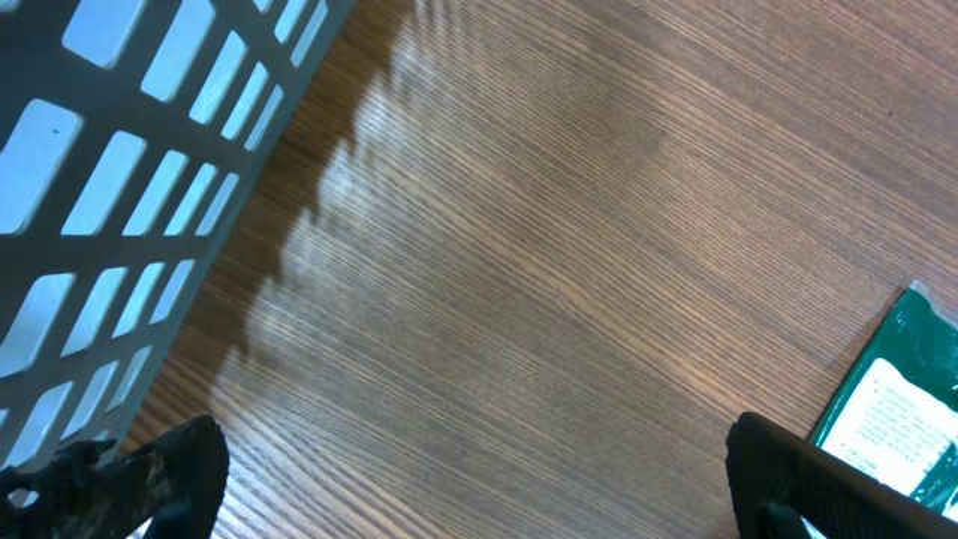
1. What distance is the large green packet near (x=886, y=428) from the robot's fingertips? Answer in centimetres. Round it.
Around 26 cm, I'd say.
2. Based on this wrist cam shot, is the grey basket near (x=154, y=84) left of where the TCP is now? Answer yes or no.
yes
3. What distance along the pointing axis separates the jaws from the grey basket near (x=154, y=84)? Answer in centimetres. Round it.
7 cm or so.
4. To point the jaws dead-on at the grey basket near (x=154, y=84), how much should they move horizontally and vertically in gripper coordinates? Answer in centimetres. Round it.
It's 9 cm to the left and 6 cm up in the gripper's frame.
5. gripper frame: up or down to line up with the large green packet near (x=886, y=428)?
You'd move down.
